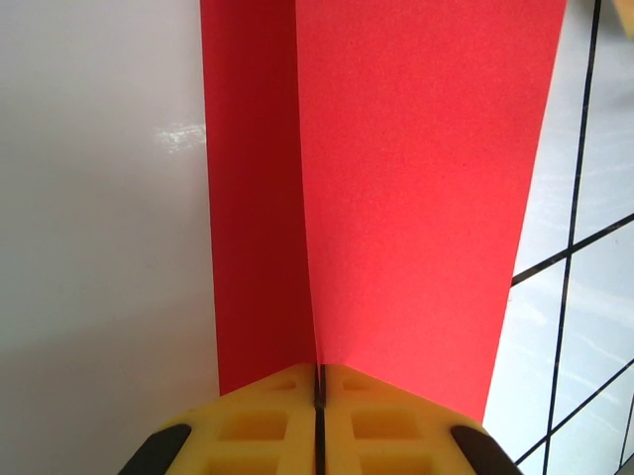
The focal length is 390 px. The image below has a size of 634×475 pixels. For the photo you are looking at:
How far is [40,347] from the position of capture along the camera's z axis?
6.8cm

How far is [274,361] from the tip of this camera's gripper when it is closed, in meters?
0.012

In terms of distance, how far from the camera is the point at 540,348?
0.542 feet

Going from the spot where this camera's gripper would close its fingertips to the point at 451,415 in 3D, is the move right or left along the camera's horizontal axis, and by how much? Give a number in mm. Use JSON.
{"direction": "right", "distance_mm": 22}

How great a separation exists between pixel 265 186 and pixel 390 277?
0.045m

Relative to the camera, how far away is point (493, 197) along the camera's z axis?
0.123 m

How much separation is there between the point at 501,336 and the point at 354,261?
0.082 metres

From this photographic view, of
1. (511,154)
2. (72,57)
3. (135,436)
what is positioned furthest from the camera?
(511,154)

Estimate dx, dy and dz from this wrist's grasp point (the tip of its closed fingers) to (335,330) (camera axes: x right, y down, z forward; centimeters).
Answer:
(0.4, -1.1, 0.9)

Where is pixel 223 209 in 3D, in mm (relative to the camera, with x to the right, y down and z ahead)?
(-19, -6, 79)

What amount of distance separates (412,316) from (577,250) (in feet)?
0.306

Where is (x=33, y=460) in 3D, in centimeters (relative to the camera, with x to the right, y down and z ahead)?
(-5.2, 4.1, 7.2)

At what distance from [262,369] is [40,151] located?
63 mm

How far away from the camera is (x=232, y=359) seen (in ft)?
0.289

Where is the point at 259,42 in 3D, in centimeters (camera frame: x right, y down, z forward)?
(-1.1, -3.8, 7.5)

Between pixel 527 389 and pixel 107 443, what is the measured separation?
0.164m

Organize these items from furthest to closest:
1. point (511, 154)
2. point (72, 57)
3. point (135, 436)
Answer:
1. point (511, 154)
2. point (135, 436)
3. point (72, 57)

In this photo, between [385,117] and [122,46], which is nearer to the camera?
[122,46]

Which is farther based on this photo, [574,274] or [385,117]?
[574,274]

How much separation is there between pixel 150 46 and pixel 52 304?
4.7 centimetres

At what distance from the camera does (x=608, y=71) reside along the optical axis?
0.140 m

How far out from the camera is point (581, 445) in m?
0.220

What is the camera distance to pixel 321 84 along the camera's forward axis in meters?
0.085

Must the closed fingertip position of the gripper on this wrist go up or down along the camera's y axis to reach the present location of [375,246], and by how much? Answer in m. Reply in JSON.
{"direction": "up", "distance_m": 0.032}

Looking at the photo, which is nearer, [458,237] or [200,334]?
[200,334]

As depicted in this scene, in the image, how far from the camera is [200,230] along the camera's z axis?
0.254ft

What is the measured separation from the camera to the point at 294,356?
0.097 metres
